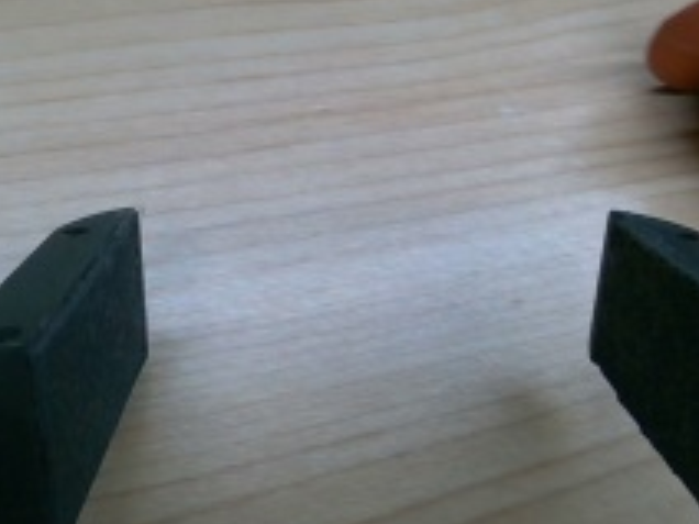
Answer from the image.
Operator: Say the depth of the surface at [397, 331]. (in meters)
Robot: It's about 0.115 meters away.
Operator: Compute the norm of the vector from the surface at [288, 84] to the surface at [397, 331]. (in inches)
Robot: I'd say 2.1 inches.
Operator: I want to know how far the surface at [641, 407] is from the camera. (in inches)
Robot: Around 3.4 inches.
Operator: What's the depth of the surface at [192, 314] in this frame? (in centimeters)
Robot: 11.1 centimeters.
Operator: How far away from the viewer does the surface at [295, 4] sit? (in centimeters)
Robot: 14.4 centimeters, roughly.
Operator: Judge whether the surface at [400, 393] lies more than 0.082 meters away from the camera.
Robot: yes
